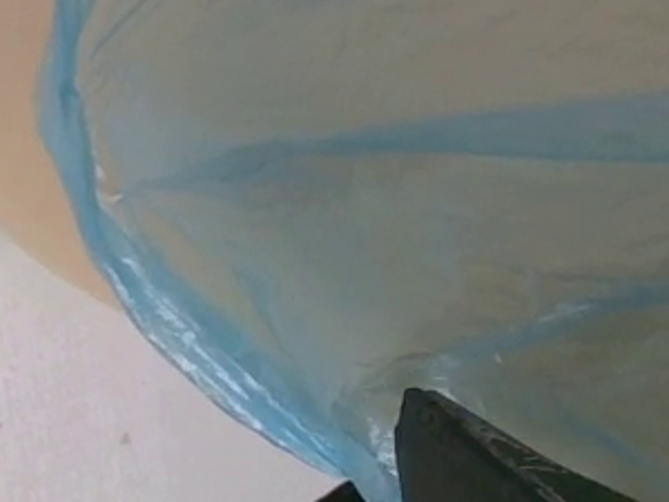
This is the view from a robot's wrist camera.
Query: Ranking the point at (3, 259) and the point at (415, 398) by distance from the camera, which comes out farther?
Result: The point at (3, 259).
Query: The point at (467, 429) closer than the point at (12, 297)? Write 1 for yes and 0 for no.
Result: 1
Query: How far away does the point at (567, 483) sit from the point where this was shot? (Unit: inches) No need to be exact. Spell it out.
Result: Four inches.
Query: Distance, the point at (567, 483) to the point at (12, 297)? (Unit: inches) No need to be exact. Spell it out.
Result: Nine inches.
